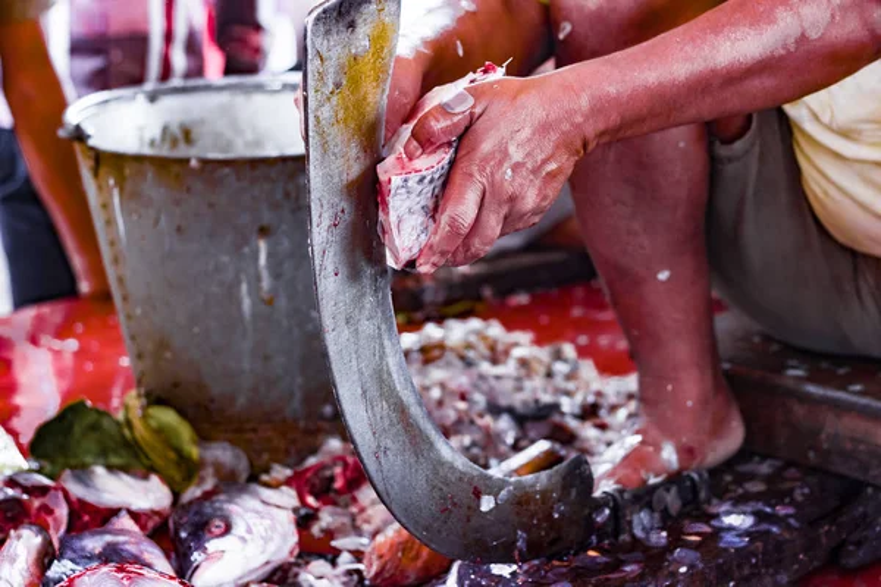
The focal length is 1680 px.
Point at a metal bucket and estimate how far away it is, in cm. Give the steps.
Pixel: (213, 254)
Opposite edges: (160, 87), (272, 460)
Size in pixels = √((272 - 160)² + (460 - 87)²) = 389 px
Actual size ≈ 29.0 cm
Distance from the camera = focal length × actual size / size in pixels = 1680 × 29.0 / 389 = 125.2 cm
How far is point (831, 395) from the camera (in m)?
1.148
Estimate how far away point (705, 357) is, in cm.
114.0
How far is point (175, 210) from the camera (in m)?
1.211
